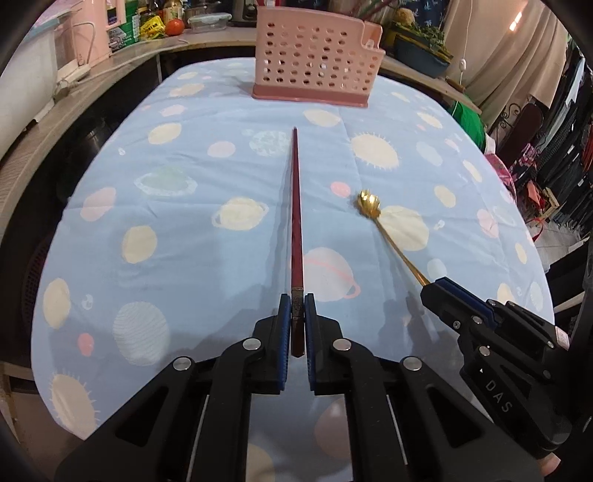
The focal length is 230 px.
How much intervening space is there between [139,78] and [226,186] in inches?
22.13

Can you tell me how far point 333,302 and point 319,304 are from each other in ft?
0.03

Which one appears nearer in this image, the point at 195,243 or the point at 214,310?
the point at 214,310

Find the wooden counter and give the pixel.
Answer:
(122,62)

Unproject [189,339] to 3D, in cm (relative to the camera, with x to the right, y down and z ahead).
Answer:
(-6.9, 6.4, 12.6)

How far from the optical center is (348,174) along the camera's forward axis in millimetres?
220

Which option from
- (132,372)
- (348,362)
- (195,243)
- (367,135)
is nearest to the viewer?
(348,362)

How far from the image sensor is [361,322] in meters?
0.15

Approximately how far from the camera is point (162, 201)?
17.4cm

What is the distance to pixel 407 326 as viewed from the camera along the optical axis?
0.15 m

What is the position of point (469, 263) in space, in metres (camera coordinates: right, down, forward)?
(0.179, 0.024, 0.187)

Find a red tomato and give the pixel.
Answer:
(174, 26)

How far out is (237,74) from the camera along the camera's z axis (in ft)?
1.11

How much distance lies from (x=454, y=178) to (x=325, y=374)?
0.31m

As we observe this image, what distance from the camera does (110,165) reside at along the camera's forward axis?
188 millimetres

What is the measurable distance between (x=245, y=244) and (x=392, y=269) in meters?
0.12

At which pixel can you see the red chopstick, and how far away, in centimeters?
(295, 207), 18.2 centimeters

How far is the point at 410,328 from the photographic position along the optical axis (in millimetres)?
149

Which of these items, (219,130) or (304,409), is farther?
(219,130)

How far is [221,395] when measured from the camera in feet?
0.17
